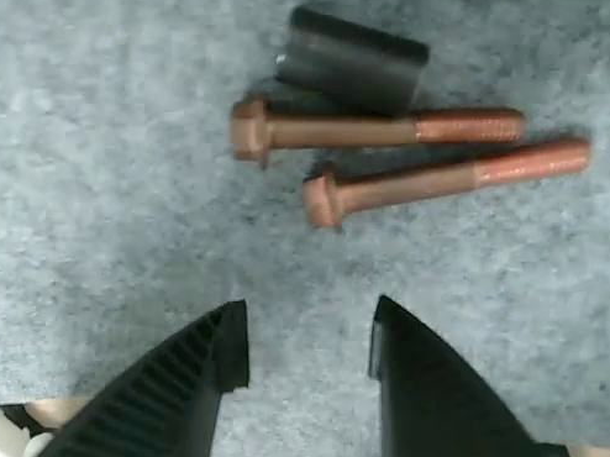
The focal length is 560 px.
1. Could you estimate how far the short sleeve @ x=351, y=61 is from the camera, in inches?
5
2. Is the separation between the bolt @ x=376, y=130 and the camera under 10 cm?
No
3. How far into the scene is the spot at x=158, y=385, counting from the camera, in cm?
10
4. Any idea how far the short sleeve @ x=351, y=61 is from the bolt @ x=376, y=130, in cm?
2
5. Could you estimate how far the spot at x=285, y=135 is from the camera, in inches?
5
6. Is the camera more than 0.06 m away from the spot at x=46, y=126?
Yes
